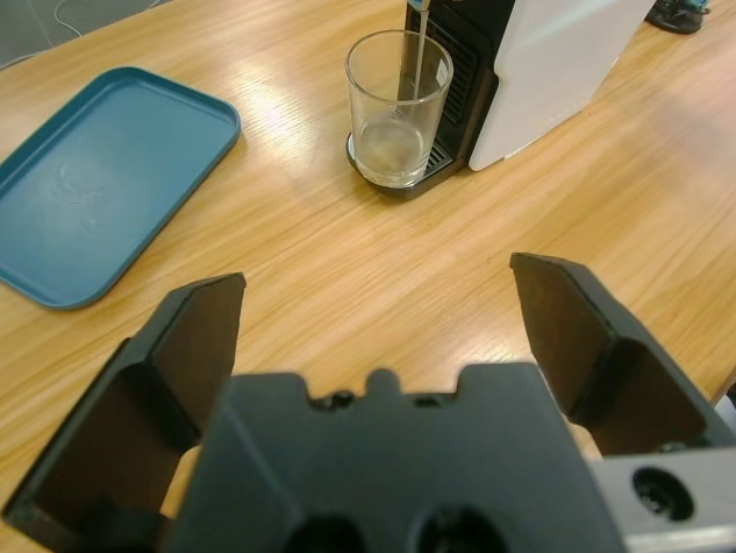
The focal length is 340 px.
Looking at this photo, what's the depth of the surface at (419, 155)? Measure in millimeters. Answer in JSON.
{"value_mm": 281}
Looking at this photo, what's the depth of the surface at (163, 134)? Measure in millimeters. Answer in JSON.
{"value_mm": 346}
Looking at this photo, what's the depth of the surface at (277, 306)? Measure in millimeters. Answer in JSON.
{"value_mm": 278}
